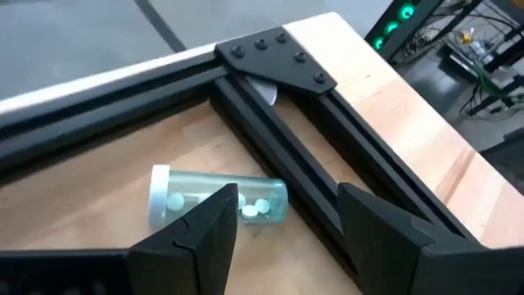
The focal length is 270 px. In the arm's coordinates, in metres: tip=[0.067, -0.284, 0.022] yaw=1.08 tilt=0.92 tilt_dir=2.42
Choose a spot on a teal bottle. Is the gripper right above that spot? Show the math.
Teal bottle: pixel (262, 199)
Going straight down, the gripper lands at: (273, 210)
Error right in the image ≈ -0.007 m
Error up in the image ≈ 0.004 m
Image right, in the arm's axes = (cos(yaw), sin(yaw)) = (cos(1.08), sin(1.08)) = (0.471, 0.882)
Image up, in the arm's axes = (-sin(yaw), cos(yaw)) = (-0.882, 0.471)
Move = error right × image right + error up × image up = -0.007 × (0.471, 0.882) + 0.004 × (-0.882, 0.471) = (-0.007, -0.004) m
Target = tip + move = (0.067, -0.284) + (-0.007, -0.004) = (0.060, -0.288) m
Length of the move = √((-0.007)² + (-0.004)²) = 0.008 m
Lined up (within 0.02 m)? 0.008 < 0.02, so yes
